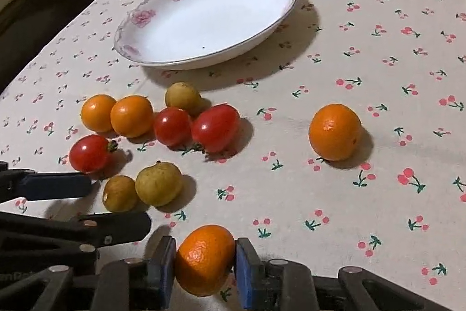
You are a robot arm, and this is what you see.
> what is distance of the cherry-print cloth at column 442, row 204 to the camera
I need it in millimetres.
165
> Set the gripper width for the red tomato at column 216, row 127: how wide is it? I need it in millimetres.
34
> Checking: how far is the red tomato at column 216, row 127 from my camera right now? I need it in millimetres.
229
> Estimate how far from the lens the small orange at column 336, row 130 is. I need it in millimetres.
187
